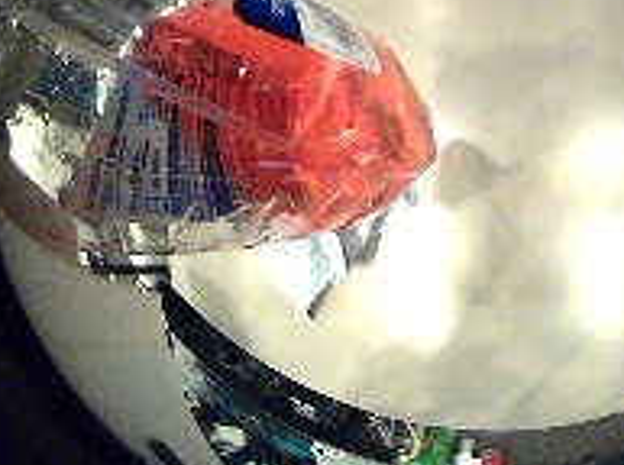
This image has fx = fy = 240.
Query: What's the depth of the surface at (531,175) in this frame? Tell me briefly.
Result: 19.5 cm.
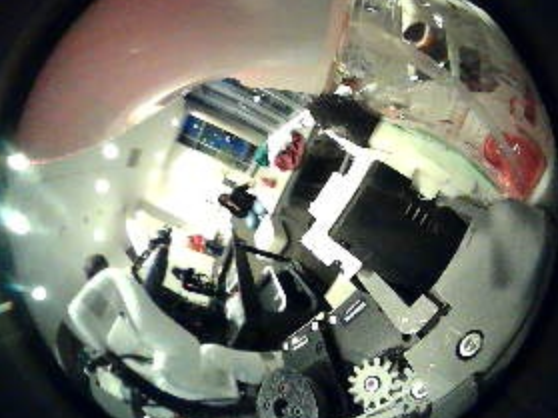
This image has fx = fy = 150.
Query: What's the depth of the surface at (227,261) in this frame? Tell me briefly.
Result: 123.4 cm.
